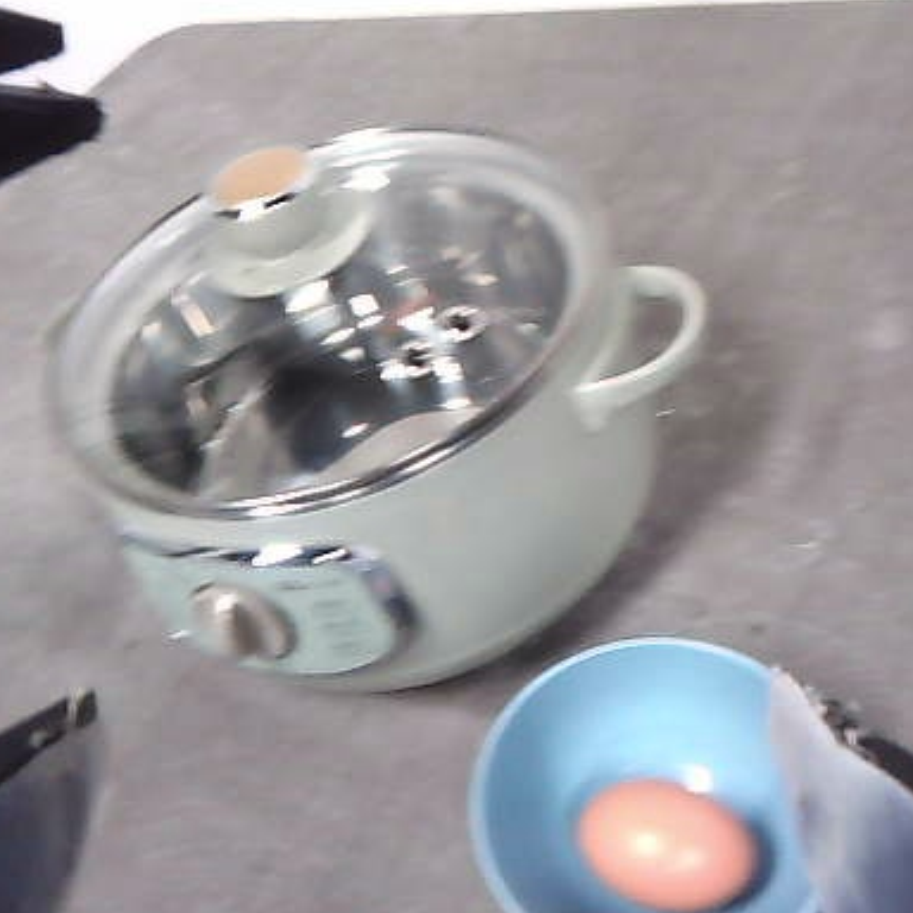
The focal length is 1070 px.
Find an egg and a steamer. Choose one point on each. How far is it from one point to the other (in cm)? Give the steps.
Egg: at (671, 840), depth ≈ 35.4 cm
Steamer: at (455, 543), depth ≈ 38.7 cm
Gap in the image plane ≈ 12.0 cm
Depth gap = 38.7 − 35.4 = 3.3 cm
Total distance = √(gap in the image plane² + depth gap²) = √(12.0² + 3.3²) = 12.4 cm
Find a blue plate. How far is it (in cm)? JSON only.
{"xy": [529, 897], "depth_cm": 35.1}
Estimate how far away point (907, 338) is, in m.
0.525
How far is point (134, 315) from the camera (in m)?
0.486
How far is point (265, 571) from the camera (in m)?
0.383
